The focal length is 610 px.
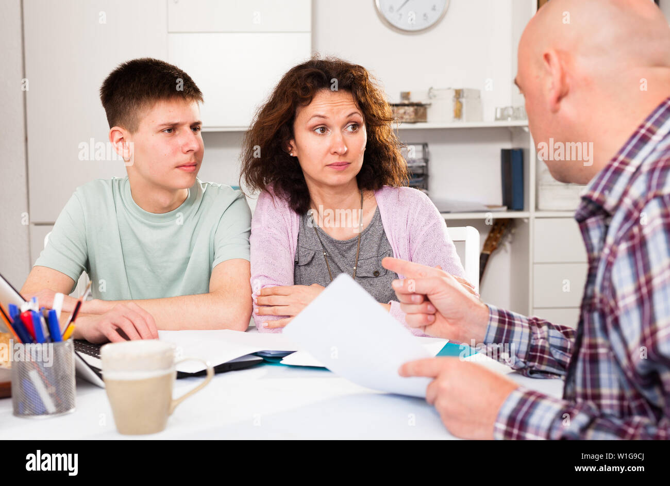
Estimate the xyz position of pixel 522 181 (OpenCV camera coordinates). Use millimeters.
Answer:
(983, -324, 3221)

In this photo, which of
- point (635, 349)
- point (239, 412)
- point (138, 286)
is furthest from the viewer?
point (138, 286)

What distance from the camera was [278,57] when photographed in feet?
9.91

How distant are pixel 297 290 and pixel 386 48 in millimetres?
2338

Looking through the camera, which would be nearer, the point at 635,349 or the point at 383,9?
the point at 635,349

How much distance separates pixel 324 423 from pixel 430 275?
308 millimetres

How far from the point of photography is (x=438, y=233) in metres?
1.61

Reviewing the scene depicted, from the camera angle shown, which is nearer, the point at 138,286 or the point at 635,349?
the point at 635,349

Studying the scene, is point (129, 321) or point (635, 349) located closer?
point (635, 349)

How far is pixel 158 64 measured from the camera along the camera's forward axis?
1.68 m

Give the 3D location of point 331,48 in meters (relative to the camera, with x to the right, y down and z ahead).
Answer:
(-0.02, -1.06, 3.33)

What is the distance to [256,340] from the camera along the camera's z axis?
43.7 inches

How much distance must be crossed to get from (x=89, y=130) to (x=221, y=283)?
75.5 inches

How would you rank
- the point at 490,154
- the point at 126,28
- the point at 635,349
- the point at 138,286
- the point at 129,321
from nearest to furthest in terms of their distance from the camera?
the point at 635,349
the point at 129,321
the point at 138,286
the point at 126,28
the point at 490,154

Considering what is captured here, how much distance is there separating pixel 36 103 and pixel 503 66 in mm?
2440

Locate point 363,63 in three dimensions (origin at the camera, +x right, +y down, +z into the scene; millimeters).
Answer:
(153, -980, 3354)

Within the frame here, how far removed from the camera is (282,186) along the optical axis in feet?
5.78

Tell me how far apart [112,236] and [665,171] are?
1.39 metres

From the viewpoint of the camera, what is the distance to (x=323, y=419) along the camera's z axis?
0.73 metres

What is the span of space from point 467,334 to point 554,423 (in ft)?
1.18

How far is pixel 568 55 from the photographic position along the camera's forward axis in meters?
0.74

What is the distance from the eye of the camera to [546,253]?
3104 millimetres

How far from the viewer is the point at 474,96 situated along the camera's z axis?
3219 millimetres
